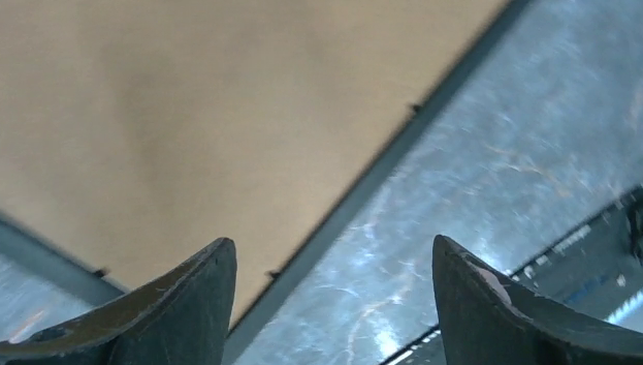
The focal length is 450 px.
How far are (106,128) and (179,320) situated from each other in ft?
0.584

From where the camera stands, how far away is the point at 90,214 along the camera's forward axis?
0.245m

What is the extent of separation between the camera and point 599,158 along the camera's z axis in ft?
1.277

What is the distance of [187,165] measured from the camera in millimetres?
257

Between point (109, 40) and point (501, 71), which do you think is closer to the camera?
point (109, 40)

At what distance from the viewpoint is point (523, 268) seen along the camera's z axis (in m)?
0.382

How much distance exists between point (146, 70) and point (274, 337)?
0.186 meters

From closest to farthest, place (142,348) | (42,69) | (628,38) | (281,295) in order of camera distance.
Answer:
(142,348) → (42,69) → (281,295) → (628,38)

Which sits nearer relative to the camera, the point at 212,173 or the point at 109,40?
the point at 109,40

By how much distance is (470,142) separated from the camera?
0.332 m

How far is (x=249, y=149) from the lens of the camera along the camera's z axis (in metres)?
0.269

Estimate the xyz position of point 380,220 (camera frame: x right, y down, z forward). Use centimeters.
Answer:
(4.2, 2.7, 31.7)

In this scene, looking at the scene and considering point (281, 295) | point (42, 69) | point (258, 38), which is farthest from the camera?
point (281, 295)

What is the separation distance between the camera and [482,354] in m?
0.093

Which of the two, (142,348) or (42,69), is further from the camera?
(42,69)

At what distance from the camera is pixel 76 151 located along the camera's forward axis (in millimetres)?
237

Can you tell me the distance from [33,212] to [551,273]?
39.8cm

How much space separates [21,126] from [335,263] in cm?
19.8

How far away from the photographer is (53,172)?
23.5cm

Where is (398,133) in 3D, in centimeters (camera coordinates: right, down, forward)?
(5.4, -3.3, 30.6)

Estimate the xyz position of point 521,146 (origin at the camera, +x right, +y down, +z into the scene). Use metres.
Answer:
(0.161, -0.029, 0.352)

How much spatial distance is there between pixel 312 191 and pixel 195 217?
0.074 metres

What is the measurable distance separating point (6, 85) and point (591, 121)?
1.370ft
